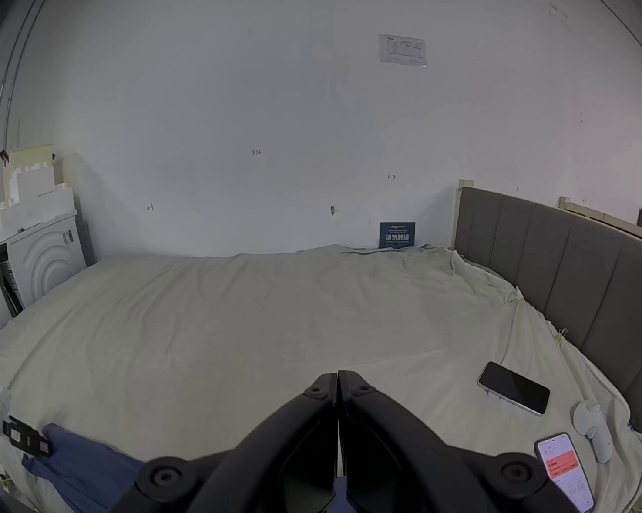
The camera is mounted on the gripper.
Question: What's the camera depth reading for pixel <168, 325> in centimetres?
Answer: 57.3 cm.

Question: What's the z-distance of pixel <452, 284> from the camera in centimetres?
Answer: 69.6 cm.

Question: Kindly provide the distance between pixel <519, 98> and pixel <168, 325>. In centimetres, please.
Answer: 181.3 cm.

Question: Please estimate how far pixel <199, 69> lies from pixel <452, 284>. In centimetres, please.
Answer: 142.6 cm.

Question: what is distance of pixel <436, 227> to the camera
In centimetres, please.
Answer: 112.7 cm.

